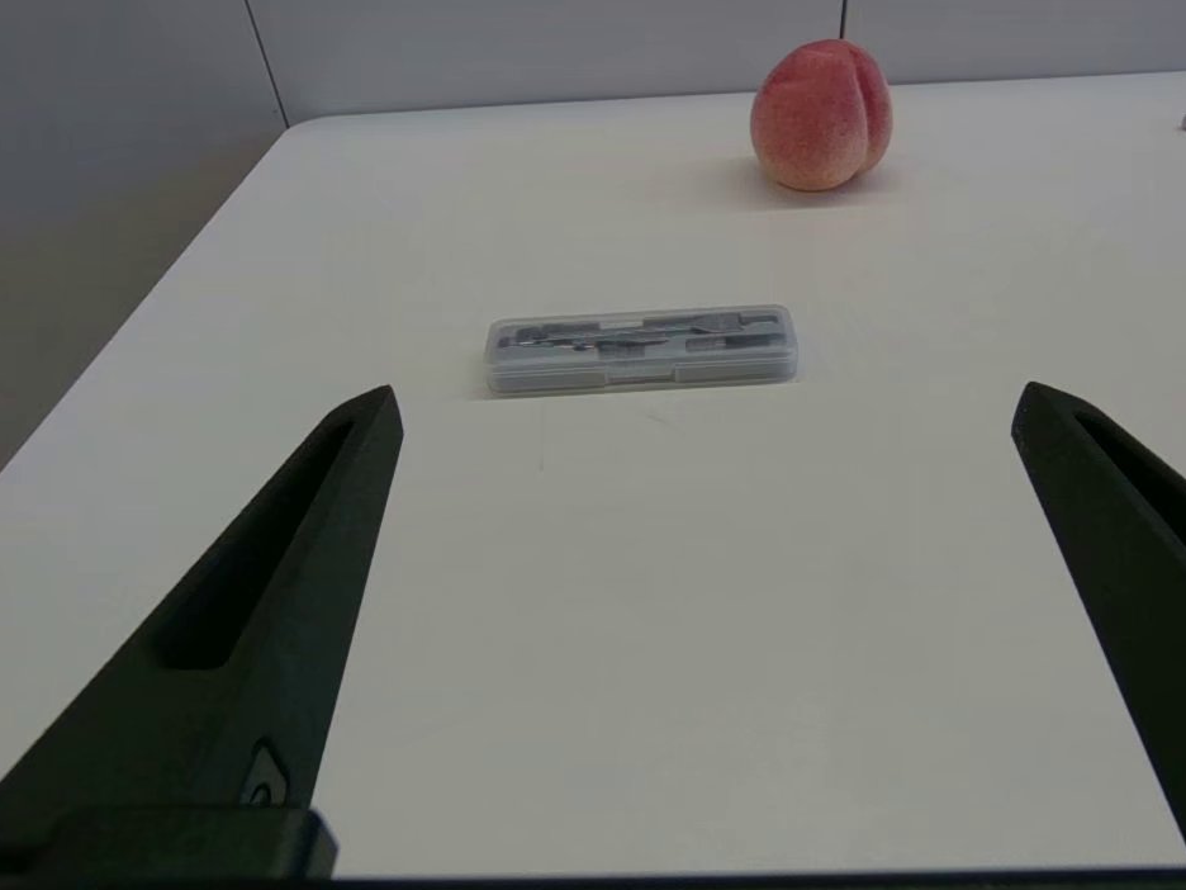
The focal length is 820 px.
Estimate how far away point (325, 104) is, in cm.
58.8
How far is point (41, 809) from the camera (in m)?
0.06
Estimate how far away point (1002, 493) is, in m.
0.28
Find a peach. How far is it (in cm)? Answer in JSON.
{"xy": [822, 105], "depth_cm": 41.7}
